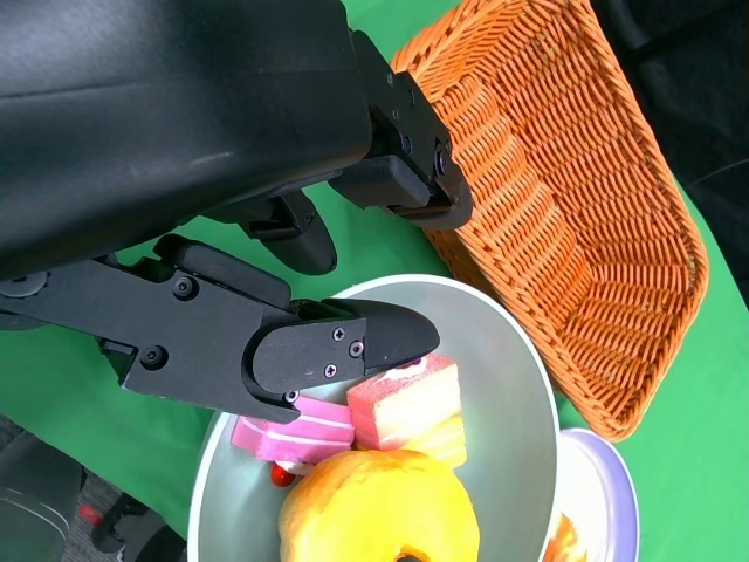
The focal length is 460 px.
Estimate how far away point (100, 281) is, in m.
0.088
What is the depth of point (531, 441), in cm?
26.9
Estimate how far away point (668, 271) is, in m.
0.371
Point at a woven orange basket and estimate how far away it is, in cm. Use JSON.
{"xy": [581, 237], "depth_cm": 39.6}
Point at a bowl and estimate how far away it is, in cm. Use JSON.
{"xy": [508, 474], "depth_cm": 27.4}
